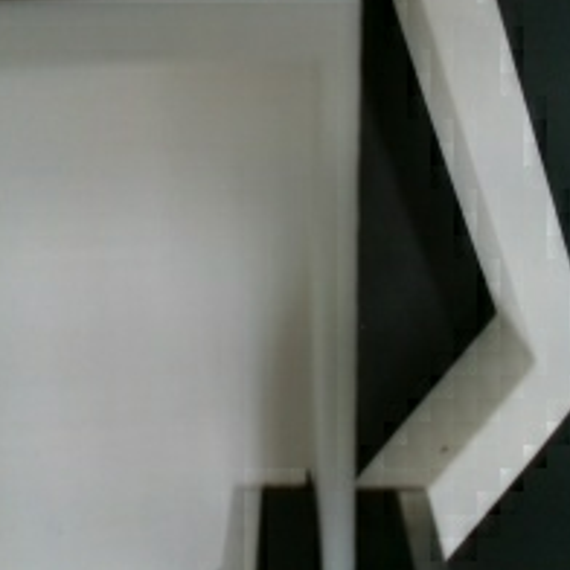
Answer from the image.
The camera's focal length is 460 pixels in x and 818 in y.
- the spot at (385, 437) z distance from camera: 8.0 in
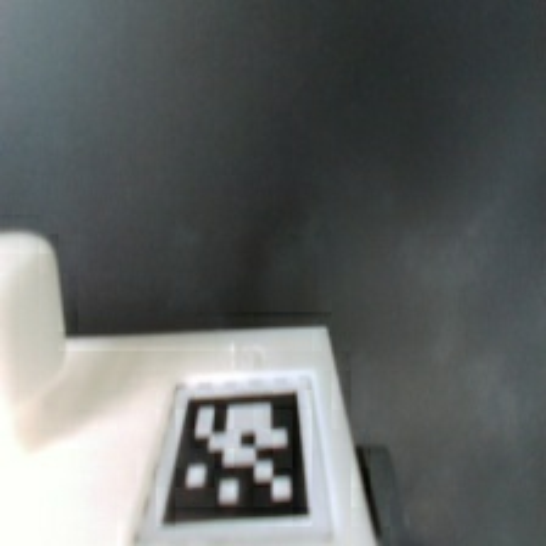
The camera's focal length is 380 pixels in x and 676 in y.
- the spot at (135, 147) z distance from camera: 4.4 in
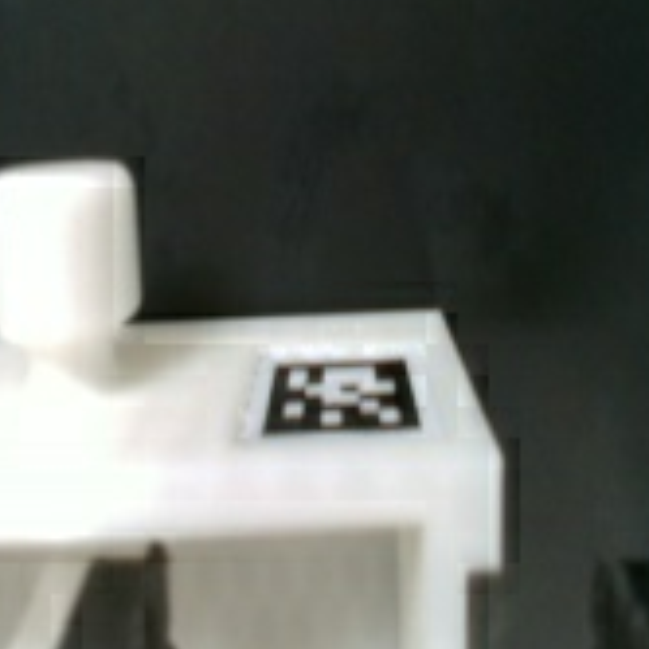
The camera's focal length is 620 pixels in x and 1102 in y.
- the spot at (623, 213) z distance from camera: 4.2 in
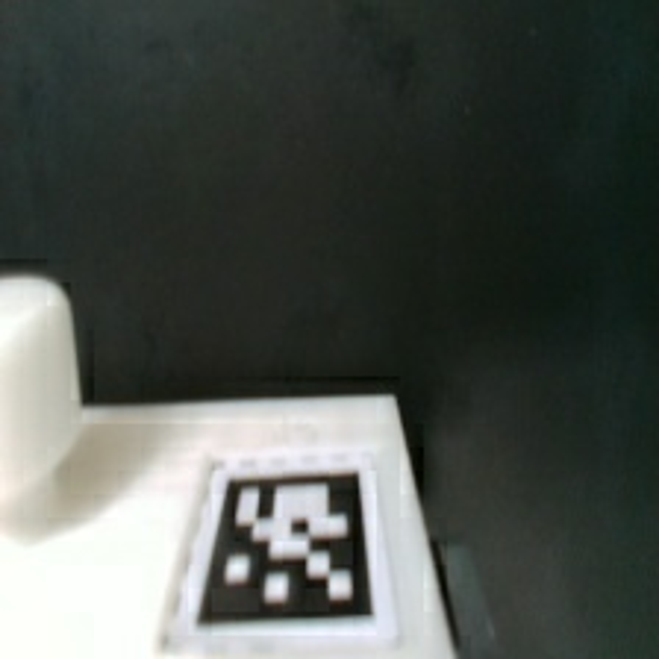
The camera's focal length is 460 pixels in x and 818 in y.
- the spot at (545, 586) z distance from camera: 3.9 in
